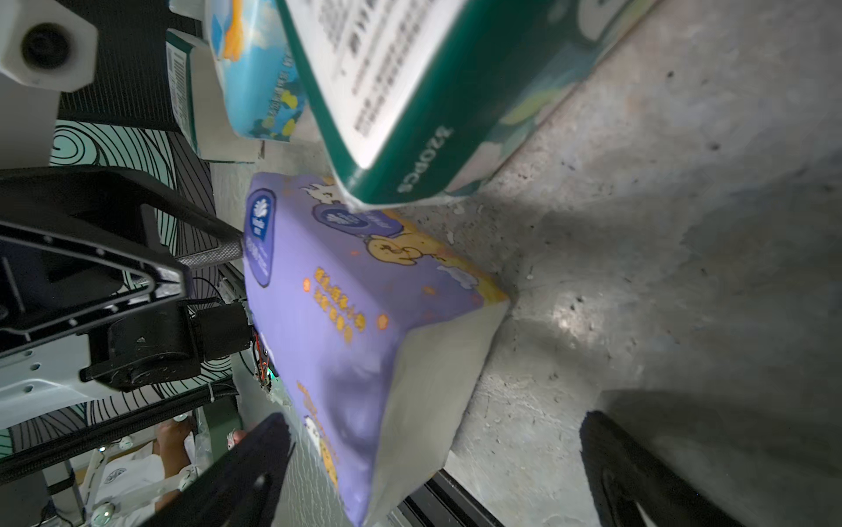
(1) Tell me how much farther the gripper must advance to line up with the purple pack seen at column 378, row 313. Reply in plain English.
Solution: Moving straight along its axis, the tool tip reaches the level of the purple pack seen at column 378, row 313 after 0.010 m.
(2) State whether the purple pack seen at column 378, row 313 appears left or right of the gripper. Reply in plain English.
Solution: To center on the purple pack seen at column 378, row 313, the arm must translate left.
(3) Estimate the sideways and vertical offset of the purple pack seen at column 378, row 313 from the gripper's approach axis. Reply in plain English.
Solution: To line the gripper up with the purple pack seen at column 378, row 313 in its own frame, it should move 0.016 m to the left and 0.035 m up.
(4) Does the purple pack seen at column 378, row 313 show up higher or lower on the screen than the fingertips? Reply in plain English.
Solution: In the image, the purple pack seen at column 378, row 313 appears higher than the fingertips.
